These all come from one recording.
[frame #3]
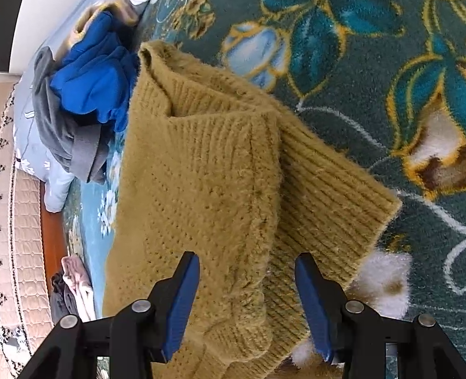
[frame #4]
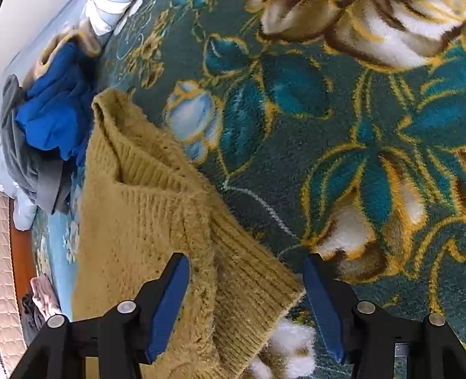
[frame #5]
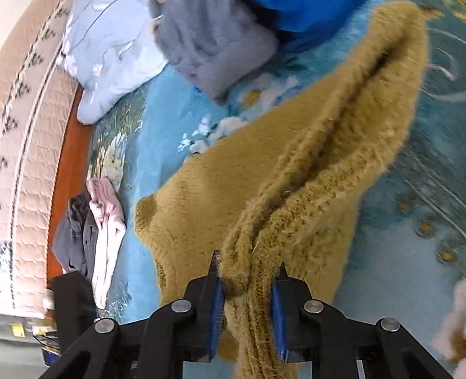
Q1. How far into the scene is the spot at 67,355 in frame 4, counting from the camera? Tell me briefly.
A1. About 0.052 m.

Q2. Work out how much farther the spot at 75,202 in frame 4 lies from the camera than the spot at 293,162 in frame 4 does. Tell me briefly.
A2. About 0.275 m.

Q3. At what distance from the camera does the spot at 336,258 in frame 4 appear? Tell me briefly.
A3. Close to 0.110 m.

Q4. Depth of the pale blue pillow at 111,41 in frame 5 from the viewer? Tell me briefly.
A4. Somewhere near 0.665 m.

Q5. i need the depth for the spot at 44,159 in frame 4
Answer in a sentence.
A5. It's roughly 0.328 m from the lens.

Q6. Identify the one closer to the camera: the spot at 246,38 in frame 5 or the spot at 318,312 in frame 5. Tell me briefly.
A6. the spot at 318,312 in frame 5

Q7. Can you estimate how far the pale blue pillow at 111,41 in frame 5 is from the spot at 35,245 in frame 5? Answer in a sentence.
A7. That's roughly 0.786 m.

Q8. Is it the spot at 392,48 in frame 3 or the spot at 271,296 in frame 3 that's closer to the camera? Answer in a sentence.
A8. It looks like the spot at 392,48 in frame 3 is nearer.

